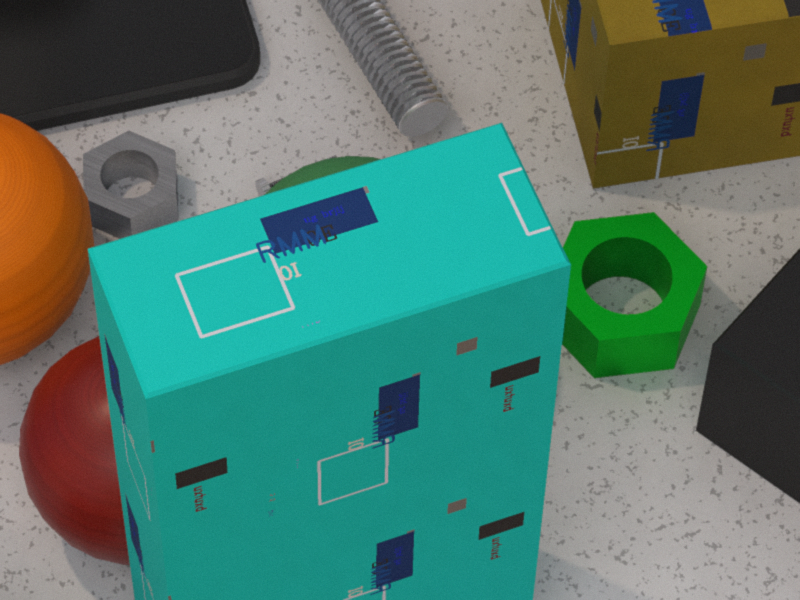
The straight-line distance between the spot at x=384, y=466 and the nut at x=641, y=261 is 18 centimeters.
Comparing how far the spot at x=492, y=355 and the nut at x=641, y=261 are from the camera, the nearer is the spot at x=492, y=355.
Comparing the spot at x=663, y=15 with the spot at x=472, y=465, the nearer to the camera is the spot at x=472, y=465.
Comparing the spot at x=182, y=290 with the spot at x=770, y=425, the object at greater depth is the spot at x=770, y=425.
